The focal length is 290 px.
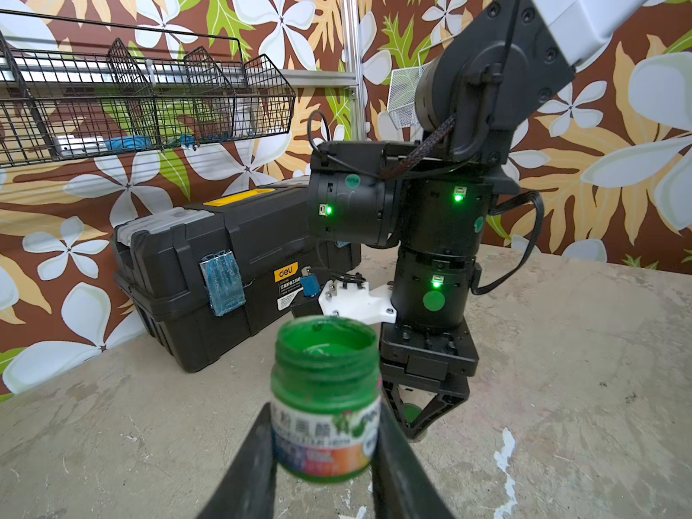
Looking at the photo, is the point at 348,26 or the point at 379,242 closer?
the point at 379,242

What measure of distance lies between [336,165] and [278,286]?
11.97 inches

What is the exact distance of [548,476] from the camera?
9.79 inches

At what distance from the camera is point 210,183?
0.58 meters

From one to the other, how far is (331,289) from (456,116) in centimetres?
15.0

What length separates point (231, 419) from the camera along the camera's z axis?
0.32m

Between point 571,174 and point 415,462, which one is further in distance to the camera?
point 571,174

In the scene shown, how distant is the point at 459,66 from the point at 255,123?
0.49 metres

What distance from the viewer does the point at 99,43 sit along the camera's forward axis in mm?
410

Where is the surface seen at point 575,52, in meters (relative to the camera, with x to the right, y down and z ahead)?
(0.111, -0.095, 0.148)

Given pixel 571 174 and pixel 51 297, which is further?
pixel 571 174

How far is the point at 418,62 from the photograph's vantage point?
705 millimetres

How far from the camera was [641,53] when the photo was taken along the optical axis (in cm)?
49.4

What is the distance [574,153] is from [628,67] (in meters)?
0.14

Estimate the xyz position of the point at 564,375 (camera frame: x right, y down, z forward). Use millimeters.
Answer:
(239, 119, 339)

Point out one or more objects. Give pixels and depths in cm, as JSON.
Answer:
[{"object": "paint jar", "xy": [325, 404], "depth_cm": 7.0}]

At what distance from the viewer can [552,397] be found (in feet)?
1.03

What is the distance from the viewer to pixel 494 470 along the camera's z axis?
254 mm
